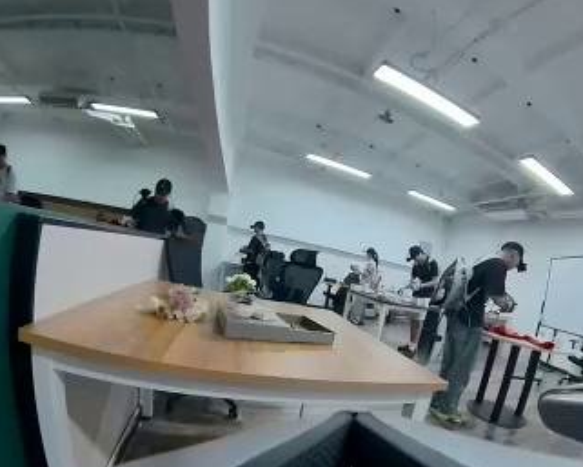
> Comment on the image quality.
Slightly blurry, with wide-angle distortion.
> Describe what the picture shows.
Several people, most of them in dark caps, stand around tables in a white-walled room with ceiling lights, while a wooden-topped table with flowers and a grey tray sits in the foreground.
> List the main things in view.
Tables, flowers, a grey tray, office chairs, people, ceiling lights and a whiteboard.
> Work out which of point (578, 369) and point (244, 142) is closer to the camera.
point (578, 369)
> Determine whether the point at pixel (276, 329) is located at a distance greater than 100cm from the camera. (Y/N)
N
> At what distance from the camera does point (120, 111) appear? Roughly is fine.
418cm
